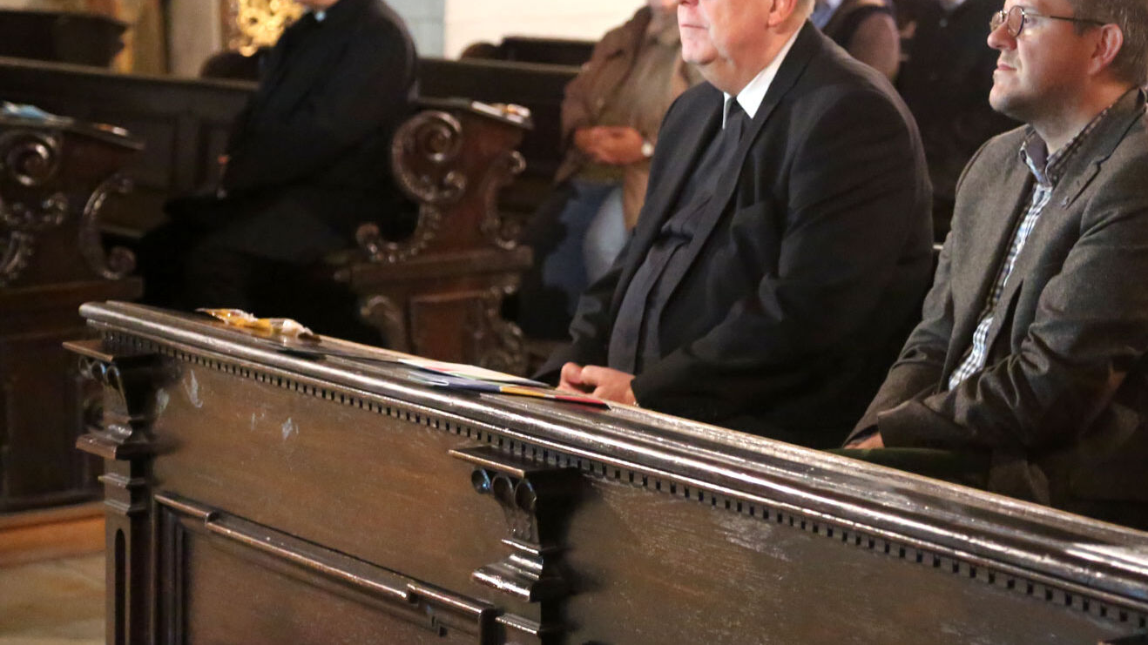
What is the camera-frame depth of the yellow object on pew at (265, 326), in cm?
317.8
